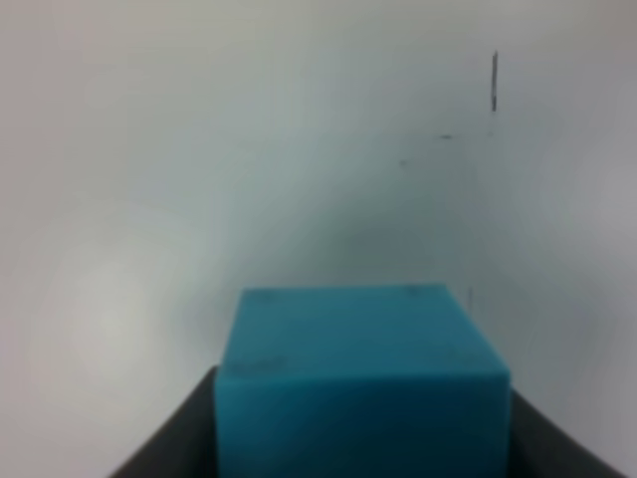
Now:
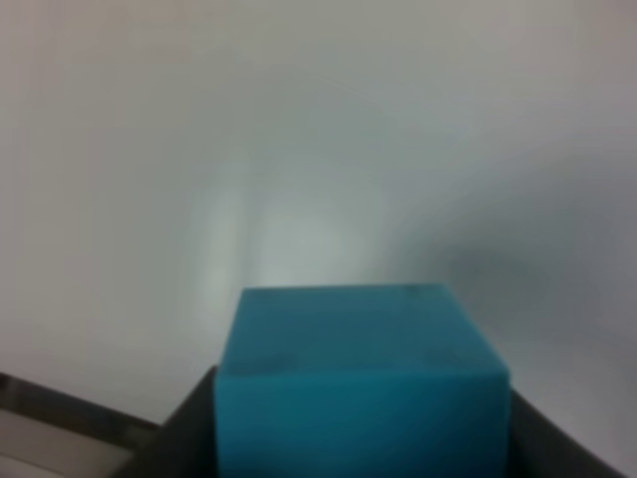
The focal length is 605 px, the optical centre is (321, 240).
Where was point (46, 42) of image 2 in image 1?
out of view
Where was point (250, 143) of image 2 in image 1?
out of view
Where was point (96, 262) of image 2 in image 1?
out of view
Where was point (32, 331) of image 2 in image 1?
out of view
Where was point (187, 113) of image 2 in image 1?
out of view
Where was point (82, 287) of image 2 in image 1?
out of view
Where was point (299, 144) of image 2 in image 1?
out of view
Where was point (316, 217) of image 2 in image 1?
out of view
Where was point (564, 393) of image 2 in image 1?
on the gripper
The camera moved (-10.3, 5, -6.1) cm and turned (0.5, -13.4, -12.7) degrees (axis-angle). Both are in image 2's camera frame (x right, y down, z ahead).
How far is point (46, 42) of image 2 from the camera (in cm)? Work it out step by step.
Match in image 1: out of view, so can't triangulate
Depth by eye ≈ 31.9 cm
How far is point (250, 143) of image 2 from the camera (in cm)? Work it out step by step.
Match in image 1: out of view, so can't triangulate
Depth by eye ≈ 29.9 cm
